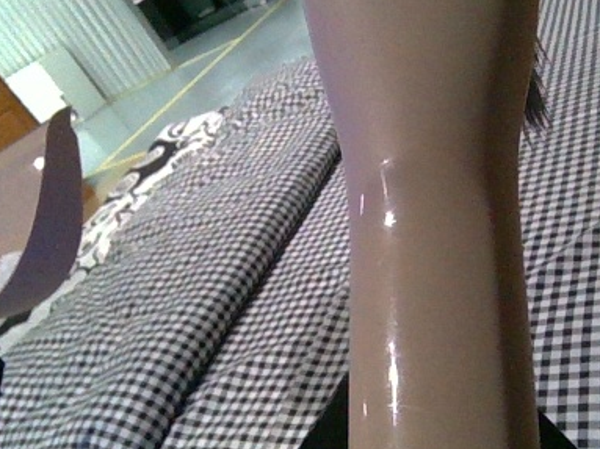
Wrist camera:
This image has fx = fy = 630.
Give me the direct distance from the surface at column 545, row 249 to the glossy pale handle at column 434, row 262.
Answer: ~0.786 m
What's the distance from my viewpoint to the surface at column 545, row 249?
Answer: ~0.794 m
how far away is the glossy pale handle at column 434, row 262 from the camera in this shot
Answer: ~0.072 m
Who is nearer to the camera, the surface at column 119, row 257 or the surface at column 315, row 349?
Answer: the surface at column 315, row 349
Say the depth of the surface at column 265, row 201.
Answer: ~1.240 m
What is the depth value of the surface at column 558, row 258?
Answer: ~0.768 m
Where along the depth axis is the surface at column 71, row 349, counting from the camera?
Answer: ~1.165 m
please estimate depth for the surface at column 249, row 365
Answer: ~0.936 m
